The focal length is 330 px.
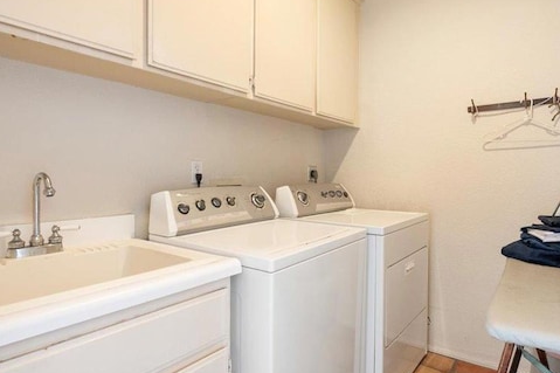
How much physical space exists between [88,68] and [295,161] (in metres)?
1.42

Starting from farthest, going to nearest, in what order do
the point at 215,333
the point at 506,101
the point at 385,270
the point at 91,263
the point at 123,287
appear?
the point at 506,101, the point at 385,270, the point at 91,263, the point at 215,333, the point at 123,287

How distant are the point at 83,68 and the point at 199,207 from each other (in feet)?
2.23

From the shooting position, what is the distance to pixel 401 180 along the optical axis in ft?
7.40

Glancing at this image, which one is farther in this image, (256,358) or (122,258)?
(122,258)

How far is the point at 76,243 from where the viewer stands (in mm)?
1247

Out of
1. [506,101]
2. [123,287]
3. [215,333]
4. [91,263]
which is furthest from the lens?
[506,101]

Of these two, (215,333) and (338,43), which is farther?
(338,43)

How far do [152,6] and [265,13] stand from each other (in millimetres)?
625

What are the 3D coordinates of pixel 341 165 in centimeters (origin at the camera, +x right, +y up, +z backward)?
(49, 17, -254)

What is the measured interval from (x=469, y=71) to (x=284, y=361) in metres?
1.96

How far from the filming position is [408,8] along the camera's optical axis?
2.19m

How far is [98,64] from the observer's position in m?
1.14

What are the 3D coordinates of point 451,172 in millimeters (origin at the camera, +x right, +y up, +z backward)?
(1107, 92, -2059)

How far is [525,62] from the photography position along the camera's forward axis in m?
1.80

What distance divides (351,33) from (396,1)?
1.25 feet

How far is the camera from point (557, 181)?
1.74m

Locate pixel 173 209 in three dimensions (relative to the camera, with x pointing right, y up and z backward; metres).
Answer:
(-0.43, -0.09, -1.35)

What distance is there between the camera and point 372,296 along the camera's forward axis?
1.54 meters

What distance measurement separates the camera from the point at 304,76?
1845 millimetres

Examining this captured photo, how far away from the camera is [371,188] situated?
2.40 metres

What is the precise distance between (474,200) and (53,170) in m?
2.18
